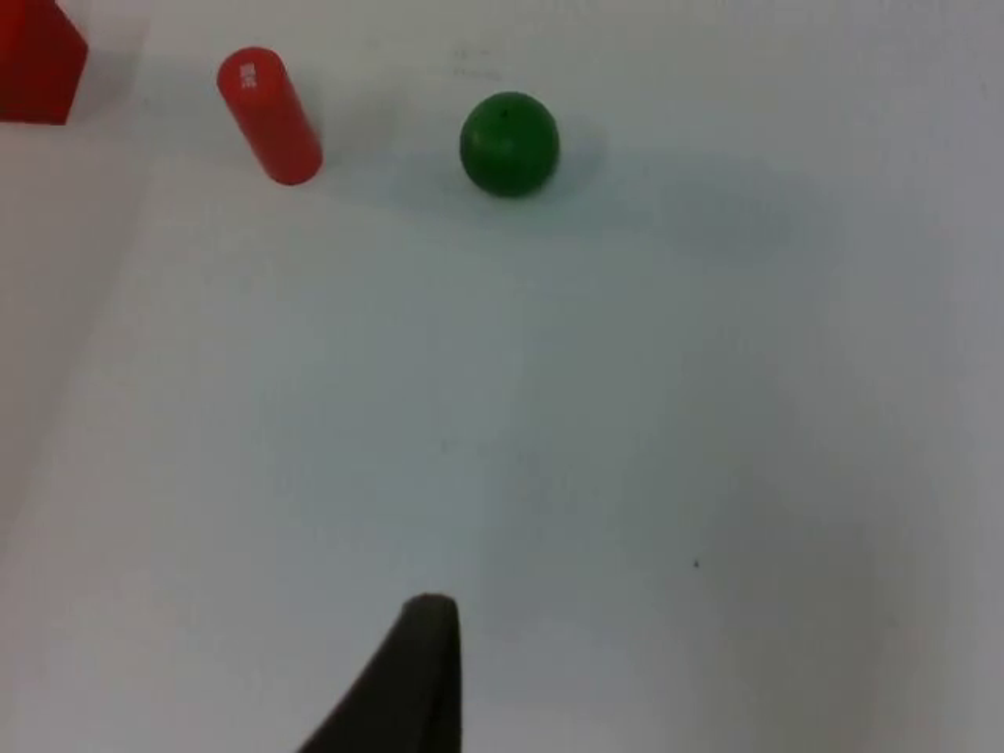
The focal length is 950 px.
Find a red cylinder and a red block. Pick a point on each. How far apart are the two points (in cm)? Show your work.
Red cylinder: at (253, 79), depth ≈ 39.8 cm
Red block: at (43, 50), depth ≈ 45.5 cm
Difference in the image plane ≈ 11.8 cm
Depth difference = 45.5 - 39.8 = 5.7 cm
Straight-line distance = √(difference in the image plane² + depth difference²) = √(11.8² + 5.7²) = 13.1 cm
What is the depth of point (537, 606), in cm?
37.1
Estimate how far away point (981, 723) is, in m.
0.342
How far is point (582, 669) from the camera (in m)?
0.361
